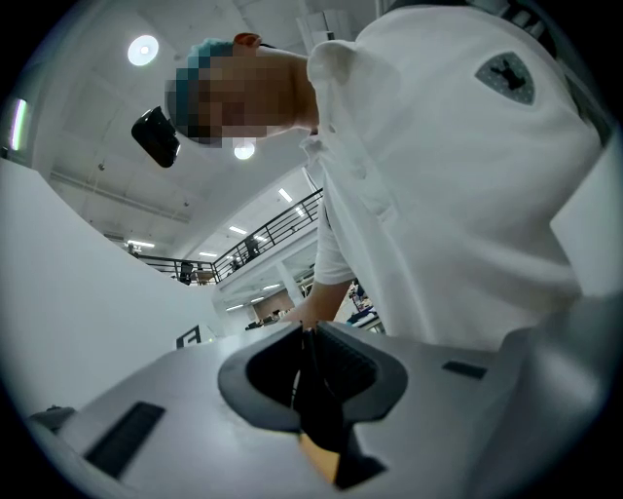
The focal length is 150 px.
Operator: distance from camera to the spot at pixel x=279, y=292? Tell me briefly.
Robot: I'd say 7.33 m.
Operator: distance from camera to the spot at pixel x=292, y=286? Tell me briefly.
Robot: I'd say 3.75 m.
Operator: distance from camera to the spot at pixel x=186, y=245? Tell me briefly.
Robot: I'd say 5.37 m.
